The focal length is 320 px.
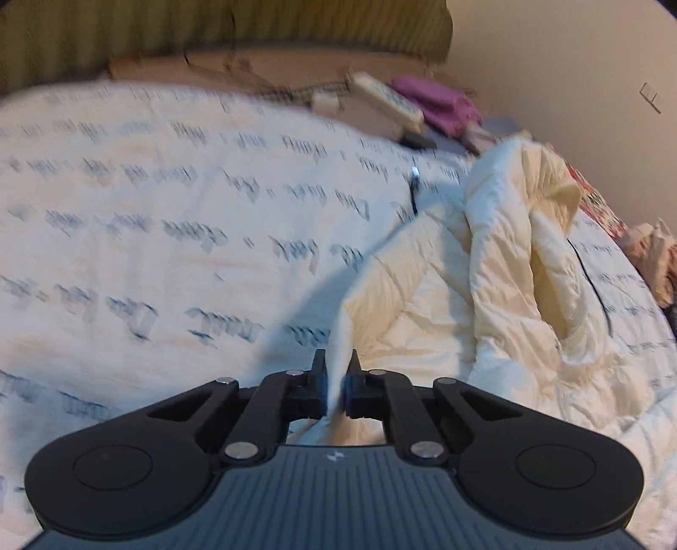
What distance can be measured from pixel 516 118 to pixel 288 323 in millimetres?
1926

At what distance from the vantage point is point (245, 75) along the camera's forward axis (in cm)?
54.7

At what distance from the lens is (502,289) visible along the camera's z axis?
0.196 metres

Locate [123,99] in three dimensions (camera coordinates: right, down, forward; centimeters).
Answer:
(-25.4, -22.0, 27.2)

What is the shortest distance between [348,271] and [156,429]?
0.189 metres

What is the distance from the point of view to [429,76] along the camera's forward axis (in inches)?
43.42

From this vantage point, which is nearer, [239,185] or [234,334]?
[234,334]

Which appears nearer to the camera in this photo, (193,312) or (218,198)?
(193,312)

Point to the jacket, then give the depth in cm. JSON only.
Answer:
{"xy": [444, 288], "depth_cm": 21.0}

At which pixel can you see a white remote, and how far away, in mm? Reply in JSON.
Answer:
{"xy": [385, 100], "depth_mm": 576}

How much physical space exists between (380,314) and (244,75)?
24.53 inches

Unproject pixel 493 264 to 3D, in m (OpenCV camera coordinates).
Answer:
(0.107, -0.012, 0.197)

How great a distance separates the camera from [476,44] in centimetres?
133.7

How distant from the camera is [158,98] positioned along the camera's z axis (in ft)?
0.943

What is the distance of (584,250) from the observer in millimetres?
420

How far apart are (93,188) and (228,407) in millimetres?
242

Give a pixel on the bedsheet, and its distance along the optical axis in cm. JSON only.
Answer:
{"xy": [148, 212], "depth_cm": 21.0}

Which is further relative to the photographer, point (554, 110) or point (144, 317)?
point (554, 110)

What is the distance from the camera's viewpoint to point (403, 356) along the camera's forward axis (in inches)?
7.09

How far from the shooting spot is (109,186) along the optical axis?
8.29 inches
